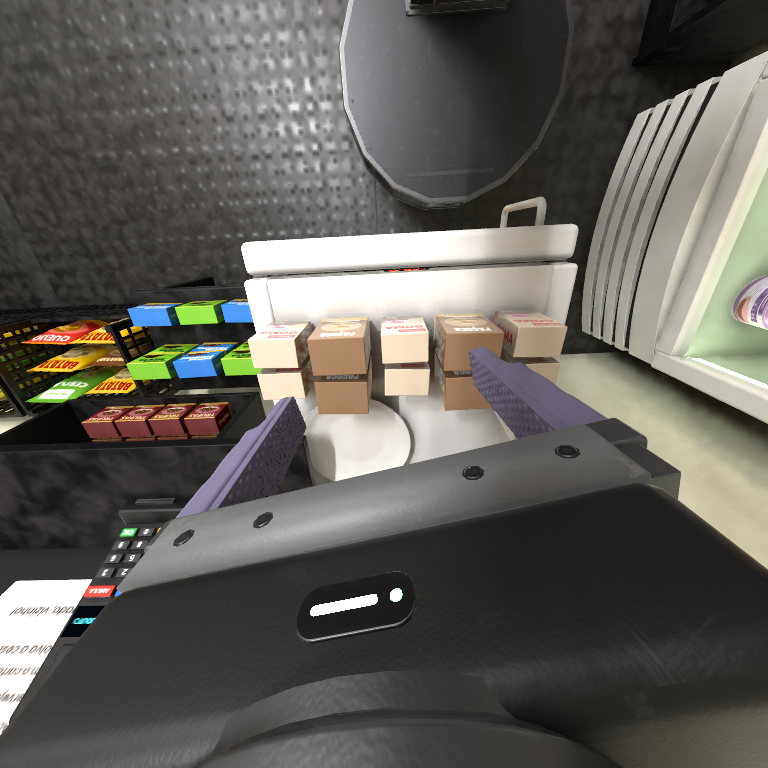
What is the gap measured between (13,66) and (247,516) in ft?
5.85

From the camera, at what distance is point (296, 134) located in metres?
1.01

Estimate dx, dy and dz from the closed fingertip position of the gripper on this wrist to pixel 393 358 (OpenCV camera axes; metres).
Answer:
(0.012, -0.037, 0.194)

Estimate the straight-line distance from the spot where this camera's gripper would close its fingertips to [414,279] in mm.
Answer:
285

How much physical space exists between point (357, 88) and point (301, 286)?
72.0 centimetres

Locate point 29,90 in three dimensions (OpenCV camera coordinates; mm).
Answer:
(-1164, -964, 967)

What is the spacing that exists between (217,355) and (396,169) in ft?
2.42

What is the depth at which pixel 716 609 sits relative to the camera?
3.4 cm

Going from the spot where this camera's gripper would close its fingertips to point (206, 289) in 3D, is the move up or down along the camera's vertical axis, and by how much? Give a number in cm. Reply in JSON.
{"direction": "up", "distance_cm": 28.6}

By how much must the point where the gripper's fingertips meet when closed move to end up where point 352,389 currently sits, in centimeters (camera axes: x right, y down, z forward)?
(-4.2, 0.3, 20.4)

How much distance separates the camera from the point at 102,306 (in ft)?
4.06

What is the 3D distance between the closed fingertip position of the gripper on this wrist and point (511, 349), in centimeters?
26.2

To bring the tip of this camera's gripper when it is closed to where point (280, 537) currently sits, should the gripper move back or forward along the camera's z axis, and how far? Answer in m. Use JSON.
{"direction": "back", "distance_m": 0.122}

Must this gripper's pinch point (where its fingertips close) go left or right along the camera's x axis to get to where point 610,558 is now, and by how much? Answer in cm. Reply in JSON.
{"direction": "right", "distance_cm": 3.2}

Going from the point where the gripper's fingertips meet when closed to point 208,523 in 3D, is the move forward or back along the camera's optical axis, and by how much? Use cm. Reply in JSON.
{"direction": "back", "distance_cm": 11.1}

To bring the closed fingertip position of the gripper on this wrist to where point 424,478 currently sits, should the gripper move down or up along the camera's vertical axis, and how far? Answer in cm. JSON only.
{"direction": "down", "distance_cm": 1.8}

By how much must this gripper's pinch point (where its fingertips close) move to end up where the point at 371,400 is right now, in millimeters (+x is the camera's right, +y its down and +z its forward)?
(-21, 23, 304)

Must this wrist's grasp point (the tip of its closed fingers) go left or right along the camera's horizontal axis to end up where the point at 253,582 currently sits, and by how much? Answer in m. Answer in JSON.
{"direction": "left", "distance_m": 0.024}

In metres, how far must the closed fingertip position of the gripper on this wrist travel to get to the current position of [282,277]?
0.34

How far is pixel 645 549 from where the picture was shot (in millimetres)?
42
